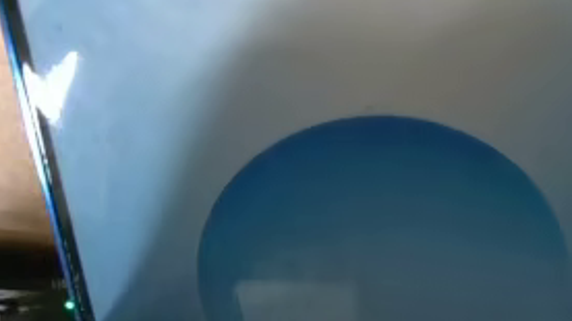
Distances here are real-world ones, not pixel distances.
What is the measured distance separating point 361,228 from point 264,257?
0.012m

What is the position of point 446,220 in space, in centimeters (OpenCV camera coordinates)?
(1.8, 0.7, 7.5)

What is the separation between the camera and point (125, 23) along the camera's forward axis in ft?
0.238

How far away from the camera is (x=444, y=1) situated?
2.59 inches

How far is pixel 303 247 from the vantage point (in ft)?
0.258

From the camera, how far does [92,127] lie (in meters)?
0.077

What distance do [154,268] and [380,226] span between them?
0.090 ft

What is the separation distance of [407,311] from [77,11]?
1.93 inches

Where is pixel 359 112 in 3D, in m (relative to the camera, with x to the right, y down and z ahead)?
(0.008, -0.005, 0.072)

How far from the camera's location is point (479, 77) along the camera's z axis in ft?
0.223

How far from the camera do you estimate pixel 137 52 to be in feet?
0.241

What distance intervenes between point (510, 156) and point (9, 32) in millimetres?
54

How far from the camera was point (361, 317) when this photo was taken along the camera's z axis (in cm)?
8.1

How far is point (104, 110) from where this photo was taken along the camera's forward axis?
0.076 metres

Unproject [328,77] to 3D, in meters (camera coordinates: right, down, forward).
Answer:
(0.005, -0.009, 0.071)

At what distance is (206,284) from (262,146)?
1.9cm

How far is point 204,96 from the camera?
7.4 cm
